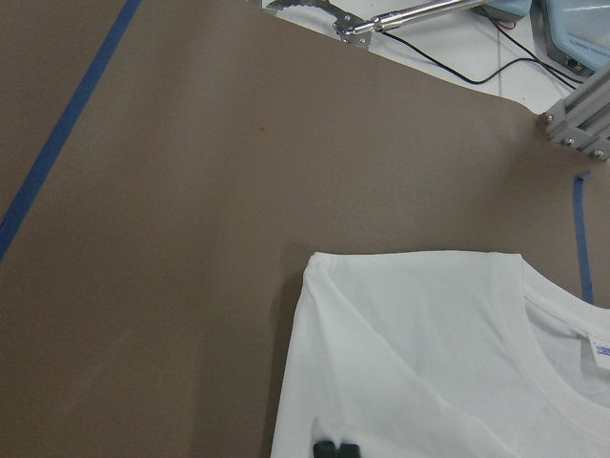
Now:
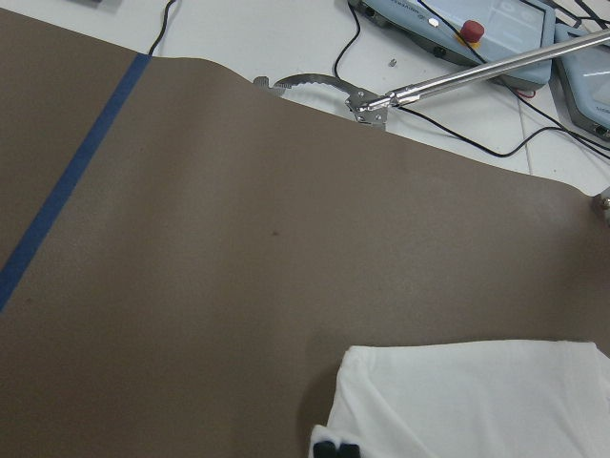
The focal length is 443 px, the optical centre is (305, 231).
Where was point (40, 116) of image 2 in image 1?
[65, 23]
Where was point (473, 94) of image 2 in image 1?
[455, 24]
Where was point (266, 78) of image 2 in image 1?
[260, 0]
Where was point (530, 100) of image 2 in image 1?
[509, 32]
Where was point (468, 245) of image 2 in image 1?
[424, 149]
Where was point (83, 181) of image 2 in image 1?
[105, 80]
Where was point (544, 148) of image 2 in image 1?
[516, 78]
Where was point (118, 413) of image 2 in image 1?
[143, 252]
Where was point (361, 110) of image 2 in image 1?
[347, 33]
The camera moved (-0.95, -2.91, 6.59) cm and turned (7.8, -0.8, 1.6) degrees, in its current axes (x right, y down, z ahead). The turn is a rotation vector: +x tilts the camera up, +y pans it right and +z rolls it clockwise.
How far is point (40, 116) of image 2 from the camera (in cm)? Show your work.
Match in image 1: (65, 23)
Lens distortion: small
Without the rotation = (65, 23) rotated by (-7.8, 0.8, -1.6) degrees = (80, 100)
Parallax in x = 80 - 40 = 40 px
Pixels from centre = 80 - 305 = -225 px
Depth = (focal length * move right - pixels from centre * move ahead) / parallax = (443 * (-0.95) - (-225) * 6.59) / 40 = (-420.85 - (-1482.75)) / 40 = 1061.9 / 40 = 26.5 cm
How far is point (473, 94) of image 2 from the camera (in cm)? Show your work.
Match in image 1: (455, 24)
Lens distortion: small
Without the rotation = (455, 24) rotated by (-7.8, 0.8, -1.6) degrees = (449, 89)
Parallax in x = 449 - 473 = -24 px
Pixels from centre = 449 - 305 = 144 px
Depth = (focal length * move right - pixels from centre * move ahead) / parallax = (443 * (-0.95) - 144 * 6.59) / (-24) = (-420.85 - 948.96) / (-24) = -1369.81 / (-24) = 57.1 cm
